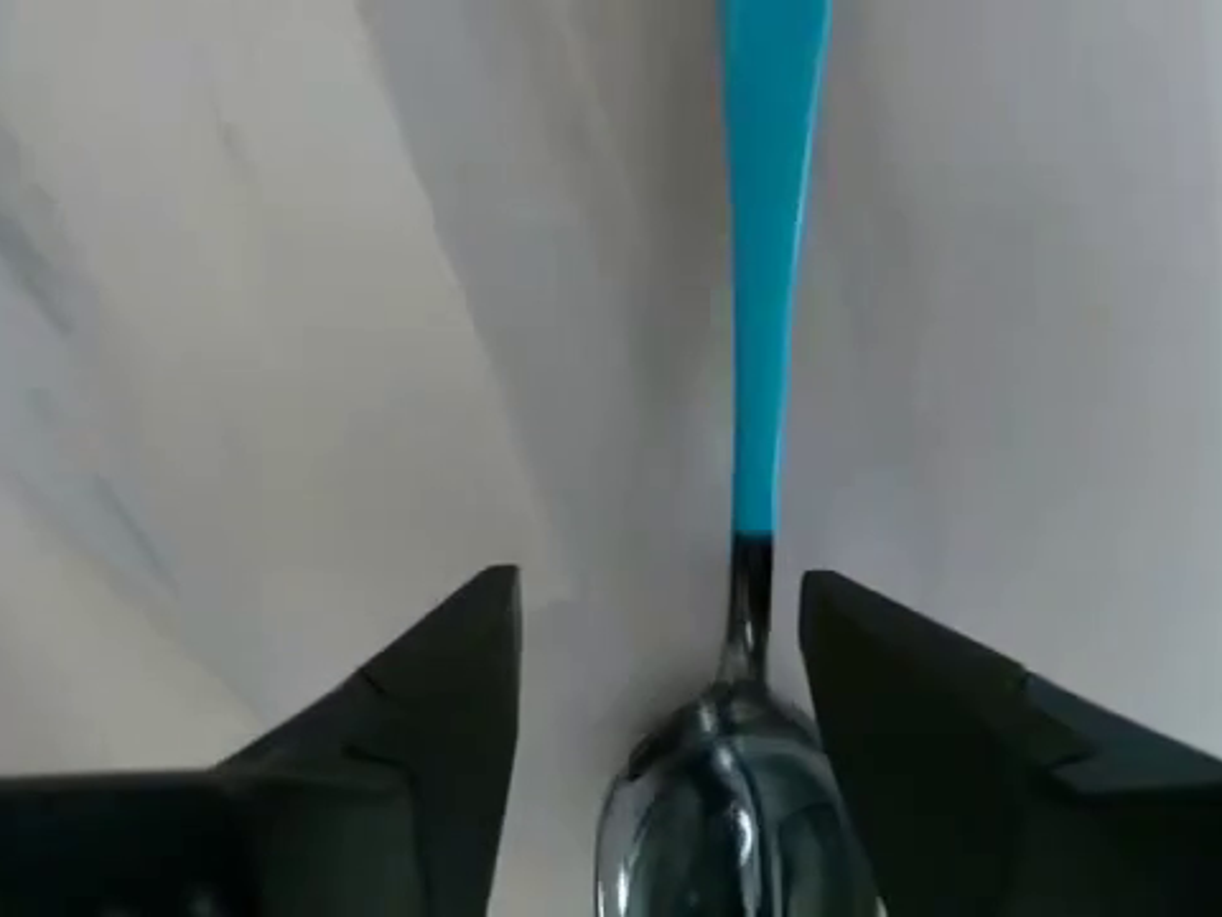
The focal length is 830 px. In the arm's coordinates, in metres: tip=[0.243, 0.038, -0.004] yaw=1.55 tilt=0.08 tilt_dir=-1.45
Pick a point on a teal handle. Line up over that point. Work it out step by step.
Teal handle: at (767, 230)
Where the gripper would land: (683, 576)
Offset right in the image ≈ 0.007 m
Offset up in the image ≈ 0.047 m
Image right, in the arm's axes = (cos(yaw), sin(yaw)) = (cos(1.55), sin(1.55)) = (0.021, 1.000)
Image up, in the arm's axes = (-sin(yaw), cos(yaw)) = (-1.000, 0.021)
Move = offset right × image right + offset up × image up = 0.007 × (0.021, 1.000) + 0.047 × (-1.000, 0.021) = (-0.047, 0.008) m
New position = tip + move = (0.243, 0.038) + (-0.047, 0.008) = (0.196, 0.046) m
Distance to move = √((-0.047)² + 0.008²) = 0.048 m
Lined up before the move (within 0.02 m)? 0.048 ≥ 0.02, so no
